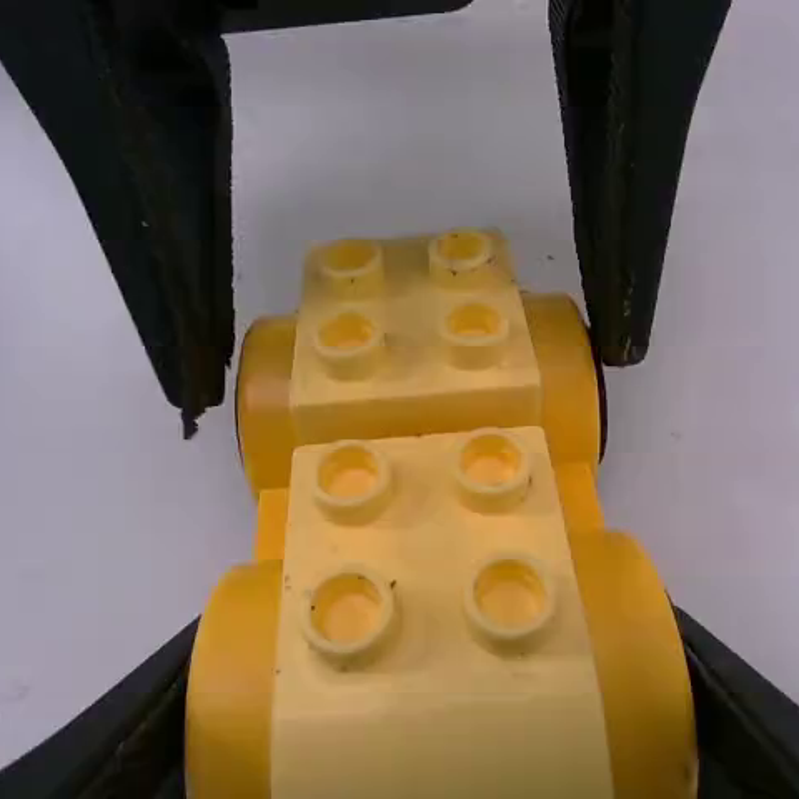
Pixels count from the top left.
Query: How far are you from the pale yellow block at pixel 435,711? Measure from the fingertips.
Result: 0.030 m
